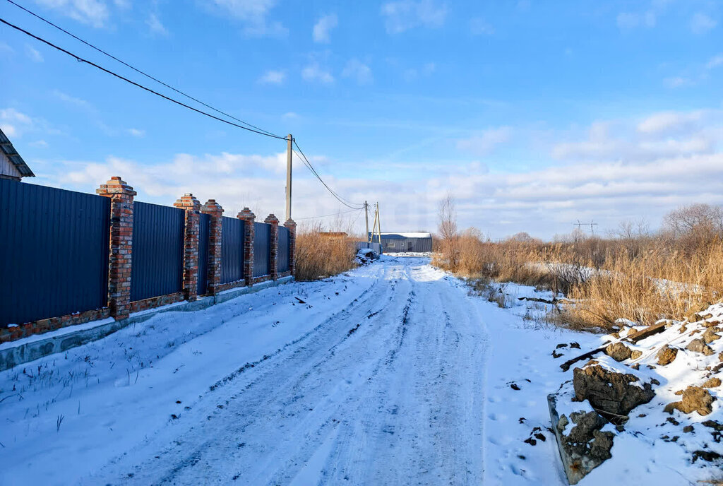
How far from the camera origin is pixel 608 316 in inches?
301

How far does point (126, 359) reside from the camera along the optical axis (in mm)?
5812

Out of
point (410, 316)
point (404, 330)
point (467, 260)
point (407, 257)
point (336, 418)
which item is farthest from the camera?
point (407, 257)

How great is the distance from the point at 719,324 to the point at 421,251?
71.6 meters

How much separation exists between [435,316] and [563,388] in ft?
18.7

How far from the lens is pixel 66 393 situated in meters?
4.57

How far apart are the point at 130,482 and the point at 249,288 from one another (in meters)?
9.32

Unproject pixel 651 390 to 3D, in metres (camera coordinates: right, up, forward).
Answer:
(2.71, -1.39, 3.64)

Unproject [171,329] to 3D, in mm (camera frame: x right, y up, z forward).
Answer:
(-3610, -1641, 7379)

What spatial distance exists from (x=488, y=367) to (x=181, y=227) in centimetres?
716

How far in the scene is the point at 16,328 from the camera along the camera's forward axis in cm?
512

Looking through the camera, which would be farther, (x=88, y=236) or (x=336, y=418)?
(x=88, y=236)

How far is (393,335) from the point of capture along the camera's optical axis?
26.3 feet

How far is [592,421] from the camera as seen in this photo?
11.0 ft

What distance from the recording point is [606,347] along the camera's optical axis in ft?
17.0

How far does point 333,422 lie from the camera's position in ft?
13.6

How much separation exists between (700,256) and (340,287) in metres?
10.8

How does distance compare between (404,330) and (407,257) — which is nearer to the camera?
(404,330)

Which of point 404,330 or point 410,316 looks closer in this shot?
point 404,330

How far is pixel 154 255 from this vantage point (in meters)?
7.96

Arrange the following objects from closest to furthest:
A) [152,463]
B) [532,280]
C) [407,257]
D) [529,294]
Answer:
[152,463]
[529,294]
[532,280]
[407,257]

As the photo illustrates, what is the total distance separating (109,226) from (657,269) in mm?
10540

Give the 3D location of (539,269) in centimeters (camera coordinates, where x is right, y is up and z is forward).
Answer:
(781, -116, 1711)
